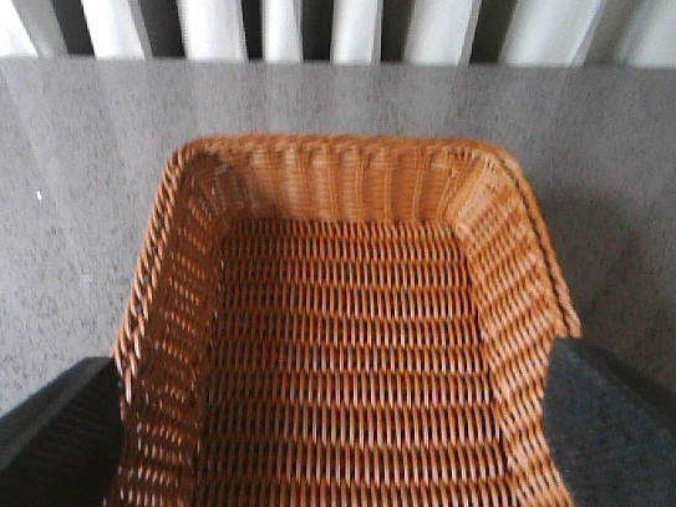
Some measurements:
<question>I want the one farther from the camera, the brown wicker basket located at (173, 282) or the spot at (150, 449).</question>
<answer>the brown wicker basket located at (173, 282)</answer>
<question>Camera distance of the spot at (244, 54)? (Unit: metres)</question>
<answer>around 0.615 m</answer>
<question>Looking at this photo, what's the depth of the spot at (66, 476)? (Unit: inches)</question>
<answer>around 3.2 in</answer>
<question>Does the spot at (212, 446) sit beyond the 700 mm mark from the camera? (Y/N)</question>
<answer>N</answer>
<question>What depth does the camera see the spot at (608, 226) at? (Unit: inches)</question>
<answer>around 18.8 in</answer>
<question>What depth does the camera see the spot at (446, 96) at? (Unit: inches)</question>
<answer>around 23.0 in</answer>
